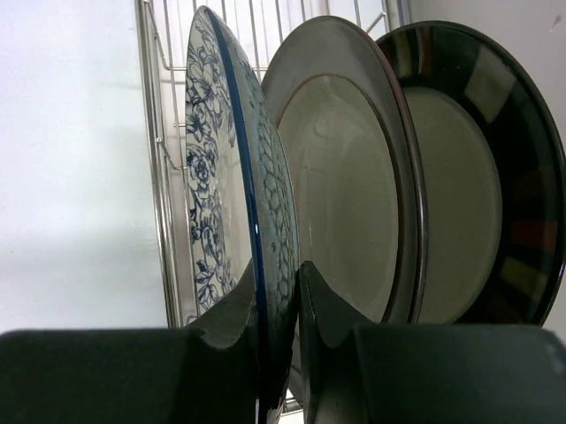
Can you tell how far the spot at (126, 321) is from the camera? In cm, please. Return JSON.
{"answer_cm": 32.0}
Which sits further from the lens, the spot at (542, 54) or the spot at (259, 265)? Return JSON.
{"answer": "spot at (542, 54)"}
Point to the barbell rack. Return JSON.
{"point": null}
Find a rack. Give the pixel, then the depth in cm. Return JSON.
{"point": [159, 185], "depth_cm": 21.7}
